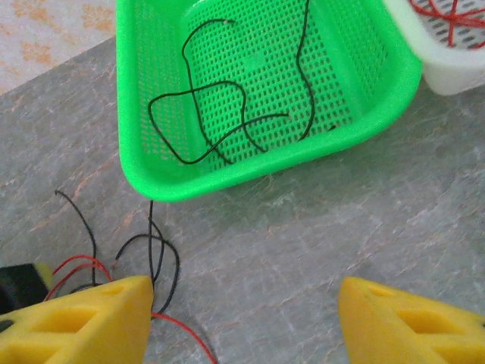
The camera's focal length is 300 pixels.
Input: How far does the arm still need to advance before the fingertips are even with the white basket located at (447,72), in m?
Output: 0.137 meters.
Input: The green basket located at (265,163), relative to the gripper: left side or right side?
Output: Right.
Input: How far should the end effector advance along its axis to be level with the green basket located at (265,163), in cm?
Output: 13.7 centimeters.
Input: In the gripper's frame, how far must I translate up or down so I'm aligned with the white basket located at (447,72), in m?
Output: Up by 0.051 meters.
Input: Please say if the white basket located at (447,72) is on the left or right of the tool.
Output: Right.
